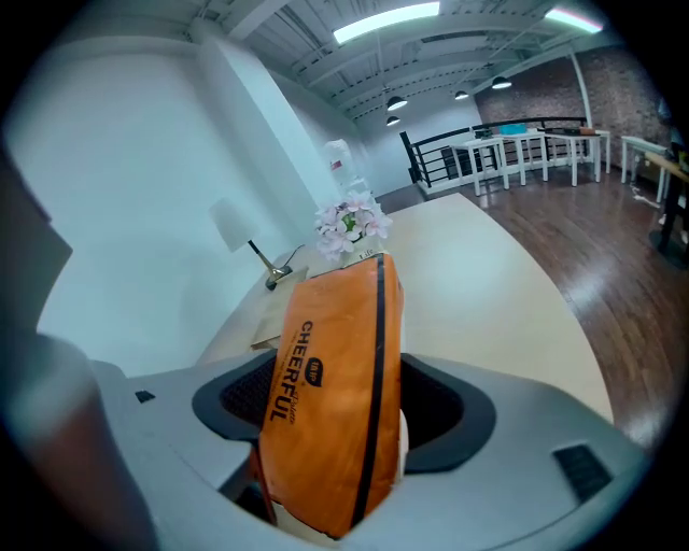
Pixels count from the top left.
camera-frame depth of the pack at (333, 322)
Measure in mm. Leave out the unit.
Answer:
101
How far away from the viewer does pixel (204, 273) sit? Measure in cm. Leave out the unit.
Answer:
59.1
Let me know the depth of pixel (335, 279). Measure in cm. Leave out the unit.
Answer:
12.0
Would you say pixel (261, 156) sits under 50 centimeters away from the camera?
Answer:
No.
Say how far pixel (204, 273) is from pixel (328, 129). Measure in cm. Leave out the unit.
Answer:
401.1
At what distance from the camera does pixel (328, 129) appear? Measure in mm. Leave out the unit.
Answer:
2922
